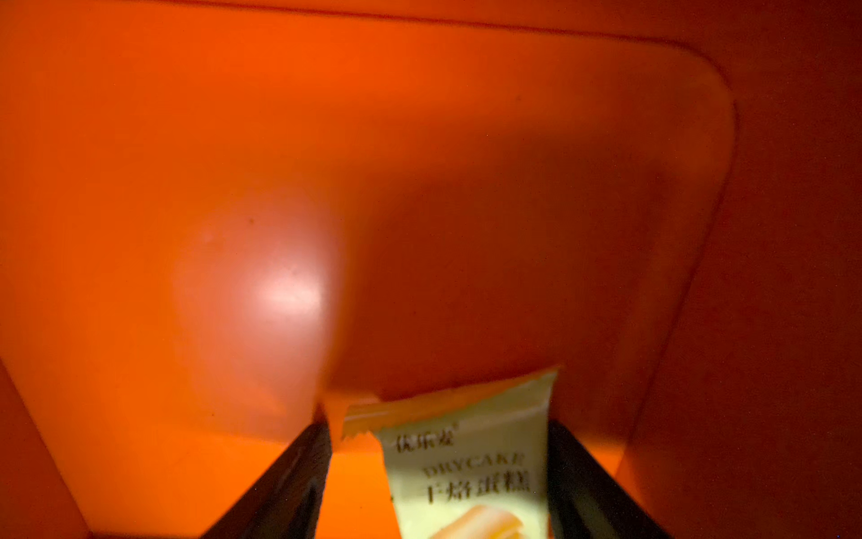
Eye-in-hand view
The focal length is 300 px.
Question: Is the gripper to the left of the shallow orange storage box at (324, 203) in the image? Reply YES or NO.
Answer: NO.

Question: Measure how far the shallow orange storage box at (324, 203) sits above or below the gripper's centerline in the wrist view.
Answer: 7 centimetres up.

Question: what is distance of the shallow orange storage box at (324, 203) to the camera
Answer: 7 centimetres.

